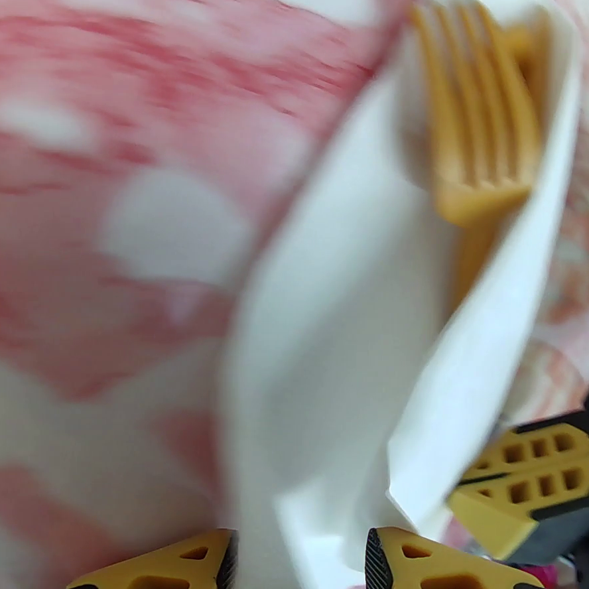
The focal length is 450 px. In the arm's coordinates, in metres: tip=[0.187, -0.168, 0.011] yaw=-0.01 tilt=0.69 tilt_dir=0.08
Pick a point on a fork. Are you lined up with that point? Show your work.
Fork: at (481, 137)
Where the gripper would land, going straight down: (279, 532)
Gap right in the image ≈ 0.045 m
Gap up in the image ≈ 0.082 m
Image right, in the arm's axes = (cos(yaw), sin(yaw)) = (cos(-0.01), sin(-0.01)) = (1.000, -0.010)
Image up, in the arm's axes = (-sin(yaw), cos(yaw)) = (0.010, 1.000)
Move = gap right · image right + gap up · image up = 0.045 · (1.000, -0.010) + 0.082 · (0.010, 1.000) = (0.046, 0.082) m
Goal = tip + move = (0.187, -0.168) + (0.046, 0.082) = (0.233, -0.086) m
Length of the move = √(0.046² + 0.082²) = 0.094 m
Lined up (within 0.02 m)? 0.094 ≥ 0.02, so no
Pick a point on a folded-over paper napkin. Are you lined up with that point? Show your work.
Folded-over paper napkin: at (341, 355)
Where the gripper would land, going straight down: (279, 532)
Gap right in the image ≈ 0.021 m
Gap up in the image ≈ 0.036 m
Image right, in the arm's axes = (cos(yaw), sin(yaw)) = (cos(-0.01), sin(-0.01)) = (1.000, -0.010)
Image up, in the arm's axes = (-sin(yaw), cos(yaw)) = (0.010, 1.000)
Move = gap right · image right + gap up · image up = 0.021 · (1.000, -0.010) + 0.036 · (0.010, 1.000) = (0.021, 0.036) m
Goal = tip + move = (0.187, -0.168) + (0.021, 0.036) = (0.208, -0.132) m
Length of the move = √(0.021² + 0.036²) = 0.042 m
Lined up (within 0.02 m)? 0.042 ≥ 0.02, so no
